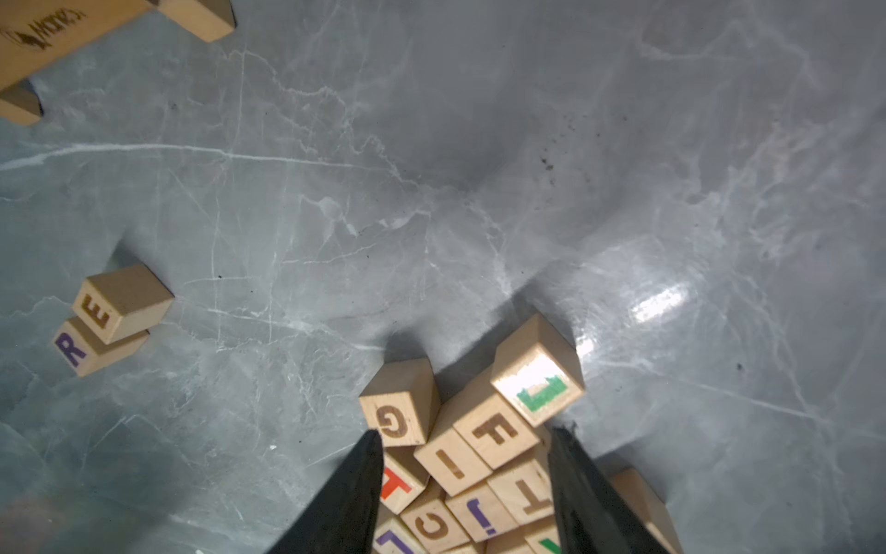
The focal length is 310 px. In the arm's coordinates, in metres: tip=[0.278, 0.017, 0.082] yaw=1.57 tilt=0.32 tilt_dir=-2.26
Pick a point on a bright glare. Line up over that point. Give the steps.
Bright glare: pixel (669, 298)
Where the gripper would land: (493, 334)
Gap right in the picture: about 0.079 m
Gap up in the picture: about 0.026 m
Picture right, in the arm's axes = (cos(yaw), sin(yaw)) = (cos(1.57), sin(1.57)) = (0.001, 1.000)
Picture up, in the arm's axes = (-sin(yaw), cos(yaw)) = (-1.000, 0.001)
Move = gap right * picture right + gap up * picture up = 0.079 * (0.001, 1.000) + 0.026 * (-1.000, 0.001) = (-0.026, 0.079) m
Goal = tip + move = (0.278, 0.017) + (-0.026, 0.079) = (0.252, 0.096) m
Length of the move = sqrt((-0.026)^2 + 0.079^2) = 0.083 m
Lined up already (within 0.02 m)? 0.083 >= 0.02, so no
